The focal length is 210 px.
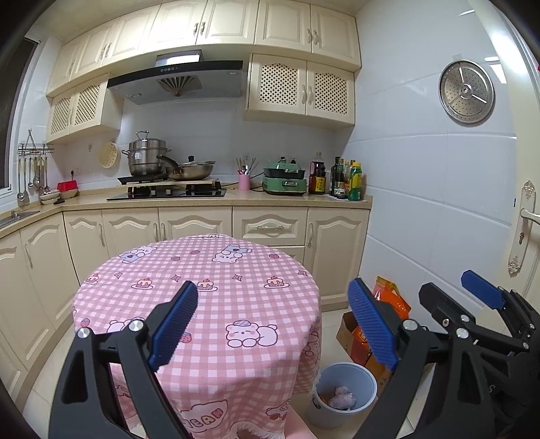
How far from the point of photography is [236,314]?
33.5 centimetres

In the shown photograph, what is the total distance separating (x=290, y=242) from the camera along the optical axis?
1160 mm

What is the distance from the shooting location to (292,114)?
1234mm

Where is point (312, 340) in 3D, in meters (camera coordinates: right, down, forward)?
(0.083, 0.234, 0.376)

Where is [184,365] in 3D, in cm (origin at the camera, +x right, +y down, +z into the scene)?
(-11.6, 18.5, 21.3)

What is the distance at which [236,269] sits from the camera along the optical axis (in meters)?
0.503

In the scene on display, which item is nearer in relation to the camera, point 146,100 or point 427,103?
point 427,103

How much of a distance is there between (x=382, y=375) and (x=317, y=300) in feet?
2.417

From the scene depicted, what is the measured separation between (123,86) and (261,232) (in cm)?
131.3

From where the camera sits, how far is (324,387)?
67.7 cm

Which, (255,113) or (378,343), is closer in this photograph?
(378,343)

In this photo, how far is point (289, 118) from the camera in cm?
134.9

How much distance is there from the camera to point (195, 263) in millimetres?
511

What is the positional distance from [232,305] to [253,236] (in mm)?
762

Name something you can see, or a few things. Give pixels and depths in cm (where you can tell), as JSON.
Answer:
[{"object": "small grey-blue bin", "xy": [344, 391], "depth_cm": 63.5}, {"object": "pink checked tablecloth", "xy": [202, 297]}]

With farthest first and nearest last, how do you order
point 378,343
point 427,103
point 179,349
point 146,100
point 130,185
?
1. point 146,100
2. point 130,185
3. point 427,103
4. point 179,349
5. point 378,343

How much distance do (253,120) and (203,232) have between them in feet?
3.038

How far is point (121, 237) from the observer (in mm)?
981
